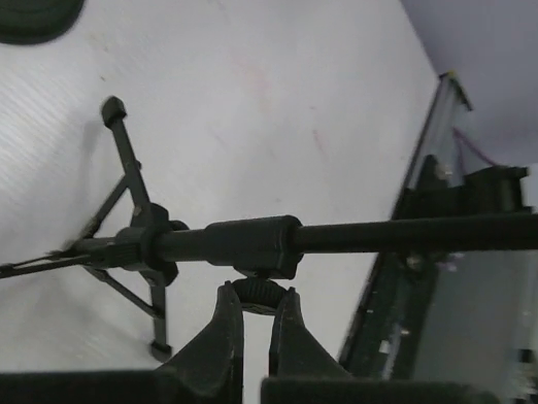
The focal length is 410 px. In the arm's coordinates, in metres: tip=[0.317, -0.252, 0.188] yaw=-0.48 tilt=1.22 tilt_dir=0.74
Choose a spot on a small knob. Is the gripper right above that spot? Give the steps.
Small knob: pixel (257, 293)
Spot straight below the gripper: (104, 316)
Gap right in the image ≈ -0.010 m (measured parallel to the ground, though from here the point appears right of the landing spot)
Gap up in the image ≈ 0.002 m
Image right, in the arm's axes = (cos(yaw), sin(yaw)) = (cos(-0.48), sin(-0.48)) = (0.887, -0.462)
Image up, in the arm's axes = (-sin(yaw), cos(yaw)) = (0.462, 0.887)
Move = gap right · image right + gap up · image up = -0.010 · (0.887, -0.462) + 0.002 · (0.462, 0.887) = (-0.008, 0.006) m
New position = tip + move = (0.317, -0.252) + (-0.008, 0.006) = (0.309, -0.246) m
Distance to move = √((-0.008)² + 0.006²) = 0.010 m
Lined up (within 0.02 m)? 0.010 < 0.02, so yes
